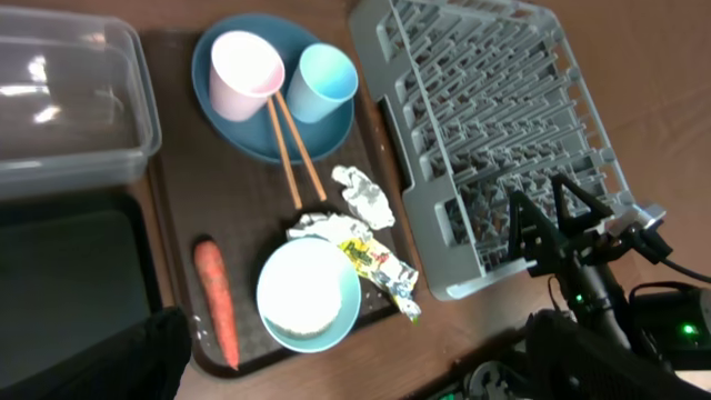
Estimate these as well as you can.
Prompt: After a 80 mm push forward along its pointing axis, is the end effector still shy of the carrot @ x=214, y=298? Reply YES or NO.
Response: YES

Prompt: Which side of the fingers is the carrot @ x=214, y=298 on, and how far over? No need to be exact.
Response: Around 144 mm left.

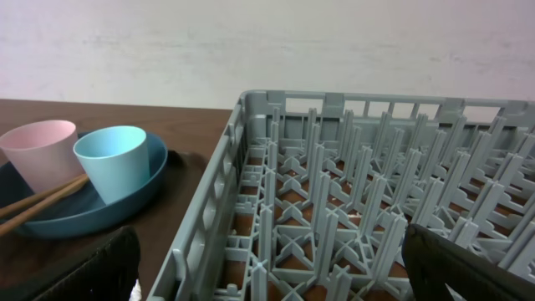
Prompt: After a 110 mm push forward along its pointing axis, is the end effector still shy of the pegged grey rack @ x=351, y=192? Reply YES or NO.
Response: YES

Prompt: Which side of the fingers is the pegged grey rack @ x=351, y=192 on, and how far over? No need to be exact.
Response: Around 108 mm right.

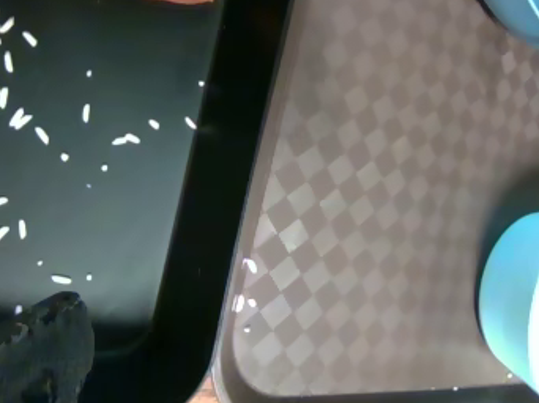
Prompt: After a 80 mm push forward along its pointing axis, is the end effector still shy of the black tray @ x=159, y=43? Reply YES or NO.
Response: YES

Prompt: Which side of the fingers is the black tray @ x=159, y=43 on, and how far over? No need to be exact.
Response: Around 64 mm left.

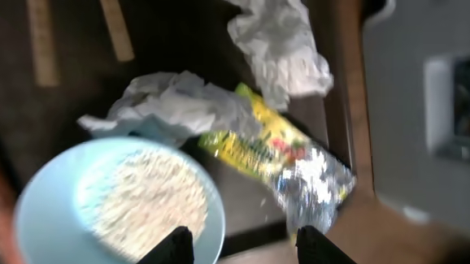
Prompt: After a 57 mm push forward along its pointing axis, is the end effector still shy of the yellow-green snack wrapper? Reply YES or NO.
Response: YES

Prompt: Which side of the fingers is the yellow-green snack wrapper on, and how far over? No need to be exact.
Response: Around 30 mm right.

